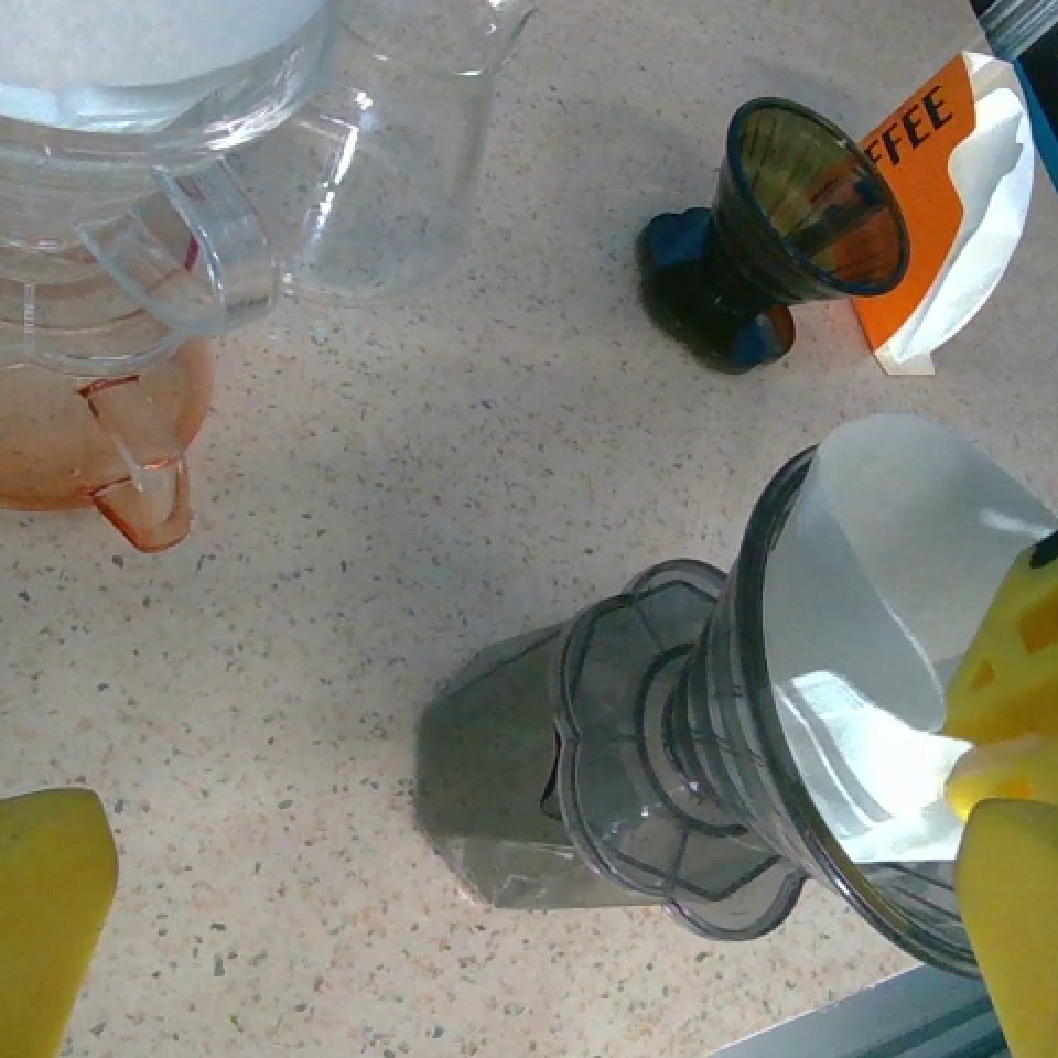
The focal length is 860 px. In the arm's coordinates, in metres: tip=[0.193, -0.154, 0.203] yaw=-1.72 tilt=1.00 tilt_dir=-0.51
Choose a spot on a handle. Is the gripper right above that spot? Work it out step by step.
Handle: at (146, 501)
Where the gripper would land: (215, 887)
Error right in the picture ≈ -0.041 m
Error up in the picture ≈ 0.089 m
Picture right, in the arm's axes = (cos(yaw), sin(yaw)) = (cos(-1.72), sin(-1.72)) = (-0.149, -0.989)
Picture up, in the arm's axes = (-sin(yaw), cos(yaw)) = (0.989, -0.149)
Move = error right × picture right + error up × picture up = -0.041 × (-0.149, -0.989) + 0.089 × (0.989, -0.149) = (0.094, 0.027) m
Target = tip + move = (0.193, -0.154) + (0.094, 0.027) = (0.287, -0.127) m
Distance to move = √(0.094² + 0.027²) = 0.098 m
Lined up (within 0.02 m)? 0.098 ≥ 0.02, so no
